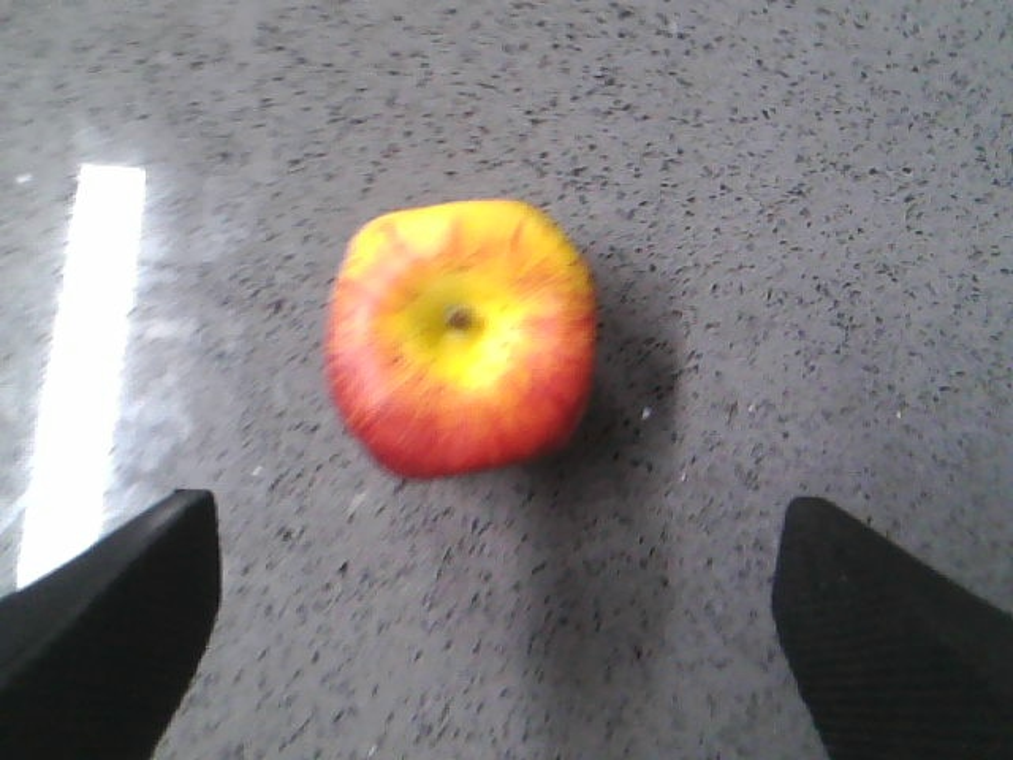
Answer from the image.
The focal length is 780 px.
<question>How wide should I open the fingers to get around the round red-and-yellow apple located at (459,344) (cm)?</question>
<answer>6.3 cm</answer>
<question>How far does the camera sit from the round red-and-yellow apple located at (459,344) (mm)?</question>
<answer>180 mm</answer>
